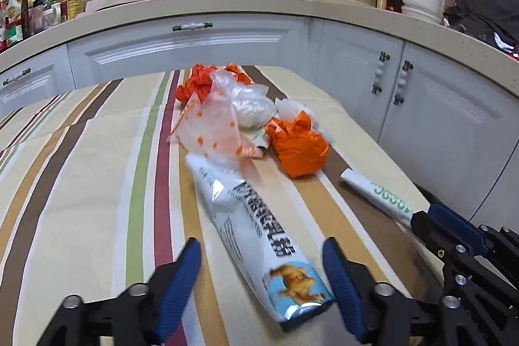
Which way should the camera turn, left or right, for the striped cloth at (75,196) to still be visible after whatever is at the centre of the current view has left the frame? Left.
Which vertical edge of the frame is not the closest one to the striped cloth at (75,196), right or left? Right.
